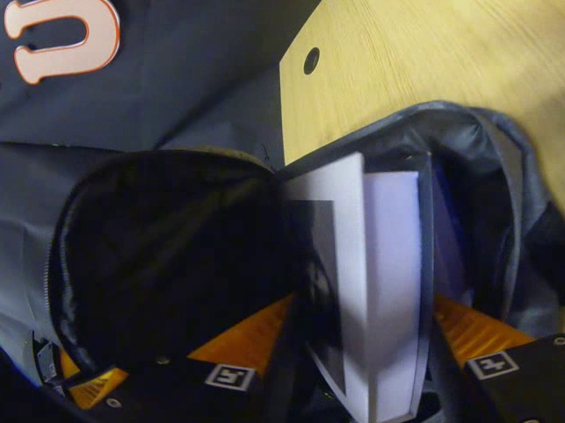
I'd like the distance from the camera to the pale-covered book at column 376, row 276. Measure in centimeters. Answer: ~9.2 centimeters
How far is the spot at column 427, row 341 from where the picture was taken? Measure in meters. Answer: ~0.096 meters
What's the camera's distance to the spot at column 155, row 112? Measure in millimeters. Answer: ~709 millimeters
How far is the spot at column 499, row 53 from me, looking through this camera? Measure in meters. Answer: ~0.127 meters
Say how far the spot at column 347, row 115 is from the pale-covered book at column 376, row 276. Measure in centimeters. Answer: ~29.3 centimeters
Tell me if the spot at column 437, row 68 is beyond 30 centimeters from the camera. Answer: no
